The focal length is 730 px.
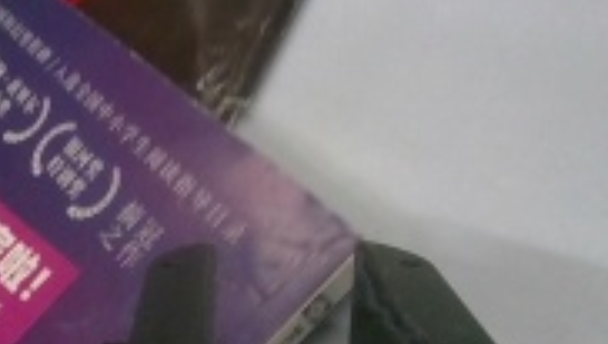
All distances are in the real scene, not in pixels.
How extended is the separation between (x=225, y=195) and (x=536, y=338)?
5.8cm

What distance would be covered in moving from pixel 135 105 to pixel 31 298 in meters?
0.045

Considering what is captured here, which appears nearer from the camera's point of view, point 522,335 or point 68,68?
point 522,335

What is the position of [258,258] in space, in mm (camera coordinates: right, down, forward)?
(-8, 15, 121)

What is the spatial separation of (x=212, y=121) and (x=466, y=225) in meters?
0.051

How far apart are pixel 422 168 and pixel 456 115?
0.040 feet

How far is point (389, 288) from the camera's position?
87 millimetres

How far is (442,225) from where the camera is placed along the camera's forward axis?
0.131 m

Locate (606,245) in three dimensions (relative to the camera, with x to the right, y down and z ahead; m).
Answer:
(0.048, 0.012, 0.121)

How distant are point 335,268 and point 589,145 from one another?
0.050 meters

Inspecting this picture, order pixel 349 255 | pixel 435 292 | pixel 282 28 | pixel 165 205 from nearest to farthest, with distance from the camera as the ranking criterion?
1. pixel 435 292
2. pixel 349 255
3. pixel 165 205
4. pixel 282 28

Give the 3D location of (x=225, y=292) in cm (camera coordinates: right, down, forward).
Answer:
(-1.4, 2.1, 12.3)

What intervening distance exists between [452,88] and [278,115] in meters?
0.035

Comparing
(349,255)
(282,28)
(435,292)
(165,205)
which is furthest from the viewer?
(282,28)

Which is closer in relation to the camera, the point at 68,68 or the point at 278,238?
the point at 278,238

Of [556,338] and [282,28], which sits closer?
[556,338]

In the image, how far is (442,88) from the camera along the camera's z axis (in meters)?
0.145

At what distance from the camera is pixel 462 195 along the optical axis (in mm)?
133

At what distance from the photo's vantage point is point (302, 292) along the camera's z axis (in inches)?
4.42

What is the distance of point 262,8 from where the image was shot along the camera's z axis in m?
0.166

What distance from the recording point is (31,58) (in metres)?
0.170

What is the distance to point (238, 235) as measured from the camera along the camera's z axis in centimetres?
12.8

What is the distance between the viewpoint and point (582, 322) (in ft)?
0.381
